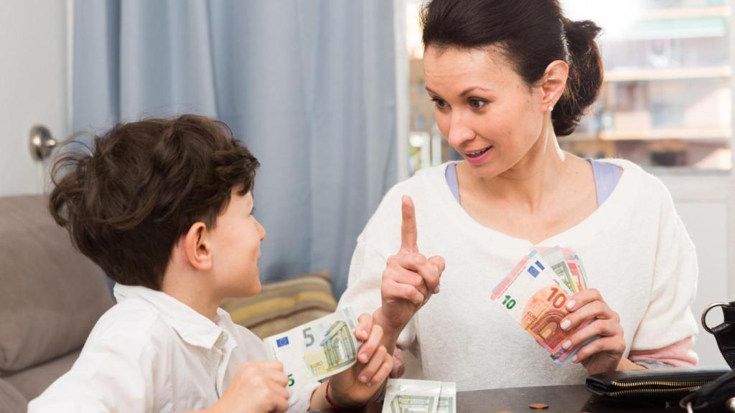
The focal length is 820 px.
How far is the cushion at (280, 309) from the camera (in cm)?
258.0
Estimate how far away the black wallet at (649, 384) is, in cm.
119.6
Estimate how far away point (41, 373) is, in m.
1.828
